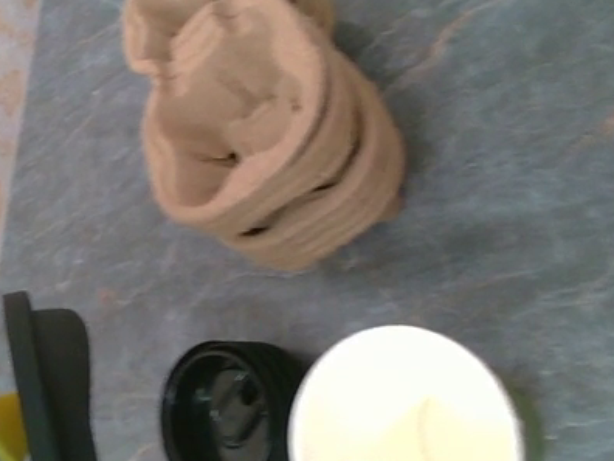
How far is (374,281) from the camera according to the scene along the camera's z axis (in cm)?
36.4

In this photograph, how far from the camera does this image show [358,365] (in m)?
0.25

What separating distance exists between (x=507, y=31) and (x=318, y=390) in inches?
9.26

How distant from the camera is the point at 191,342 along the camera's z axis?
1.401 ft

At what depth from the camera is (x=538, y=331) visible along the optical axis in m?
0.31

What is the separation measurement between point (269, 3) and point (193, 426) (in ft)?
0.79

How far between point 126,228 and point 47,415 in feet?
1.02

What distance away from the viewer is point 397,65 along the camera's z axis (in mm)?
392

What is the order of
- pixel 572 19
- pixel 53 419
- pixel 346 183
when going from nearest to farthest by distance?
pixel 53 419, pixel 346 183, pixel 572 19

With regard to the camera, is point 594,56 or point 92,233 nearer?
point 594,56

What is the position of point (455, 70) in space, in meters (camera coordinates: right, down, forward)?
(0.086, -0.093, 0.370)

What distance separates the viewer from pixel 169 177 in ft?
0.99

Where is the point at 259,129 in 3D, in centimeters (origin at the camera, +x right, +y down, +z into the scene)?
(-2.6, -5.4, 33.0)

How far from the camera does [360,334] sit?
0.784 ft

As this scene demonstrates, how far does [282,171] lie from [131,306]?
0.841 feet

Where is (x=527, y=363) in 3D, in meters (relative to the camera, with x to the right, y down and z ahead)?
(0.110, 0.067, 0.309)

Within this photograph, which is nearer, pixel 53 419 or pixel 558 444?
pixel 53 419

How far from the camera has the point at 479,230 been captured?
1.112ft

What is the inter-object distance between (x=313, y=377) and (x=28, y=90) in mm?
528

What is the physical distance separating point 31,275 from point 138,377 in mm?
182

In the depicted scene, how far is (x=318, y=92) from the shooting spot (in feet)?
0.84

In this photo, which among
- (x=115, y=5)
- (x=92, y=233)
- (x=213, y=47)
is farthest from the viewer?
(x=115, y=5)

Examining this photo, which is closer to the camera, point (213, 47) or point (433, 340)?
point (433, 340)
